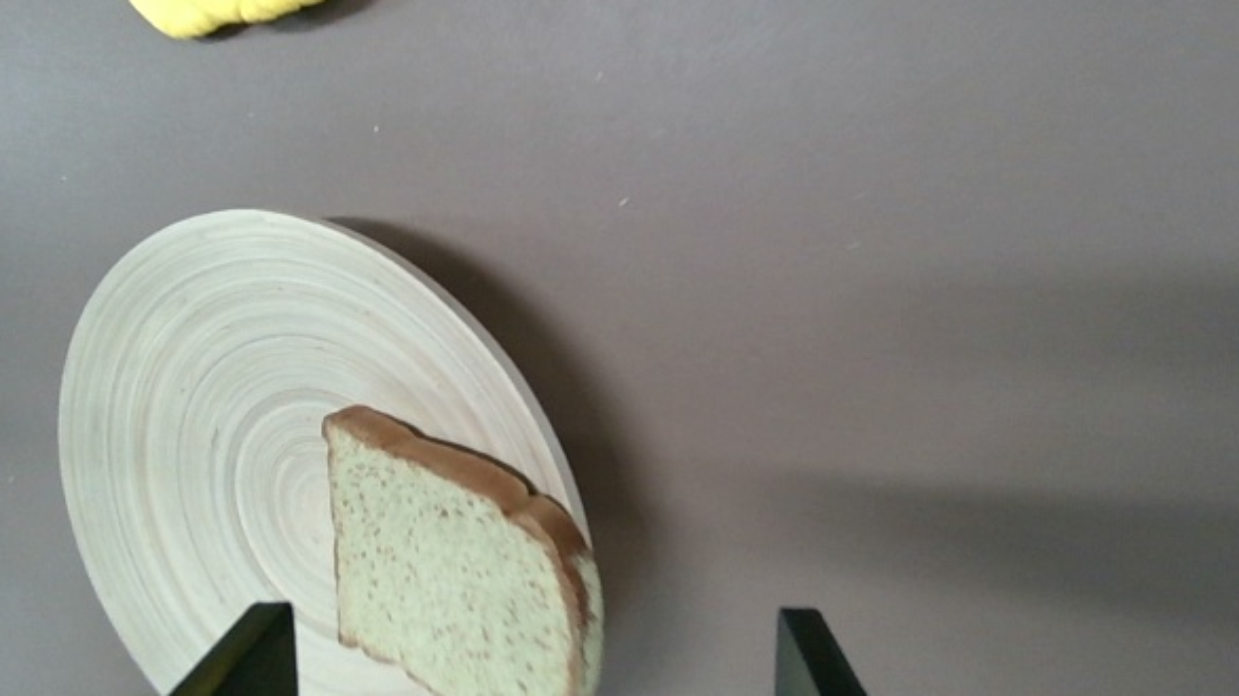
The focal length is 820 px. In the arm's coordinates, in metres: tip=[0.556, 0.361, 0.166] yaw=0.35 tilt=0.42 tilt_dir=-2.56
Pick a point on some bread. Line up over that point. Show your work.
Bread: pixel (461, 568)
Where the gripper would land: (735, 399)
Offset right in the picture ≈ -0.097 m
Offset up in the picture ≈ -0.067 m
Picture right, in the arm's axes = (cos(yaw), sin(yaw)) = (cos(0.35), sin(0.35)) = (0.939, 0.343)
Picture up, in the arm's axes = (-sin(yaw), cos(yaw)) = (-0.343, 0.939)
Move = offset right * picture right + offset up * picture up = -0.097 * (0.939, 0.343) + (-0.067) * (-0.343, 0.939) = (-0.068, -0.096) m
Goal = tip + move = (0.556, 0.361) + (-0.068, -0.096) = (0.488, 0.265) m
Distance to move = sqrt((-0.068)^2 + (-0.096)^2) = 0.118 m
Already lined up (within 0.02 m)? 0.118 >= 0.02, so no
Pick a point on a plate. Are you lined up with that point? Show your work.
Plate: pixel (242, 324)
Where the gripper would land: (735, 399)
Offset right in the picture ≈ -0.220 m
Offset up in the picture ≈ 0.019 m
Picture right, in the arm's axes = (cos(yaw), sin(yaw)) = (cos(0.35), sin(0.35)) = (0.939, 0.343)
Picture up, in the arm's axes = (-sin(yaw), cos(yaw)) = (-0.343, 0.939)
Move = offset right * picture right + offset up * picture up = -0.220 * (0.939, 0.343) + 0.019 * (-0.343, 0.939) = (-0.213, -0.058) m
Goal = tip + move = (0.556, 0.361) + (-0.213, -0.058) = (0.343, 0.303) m
Distance to move = sqrt((-0.213)^2 + (-0.058)^2) = 0.221 m
Lined up (within 0.02 m)? 0.221 >= 0.02, so no
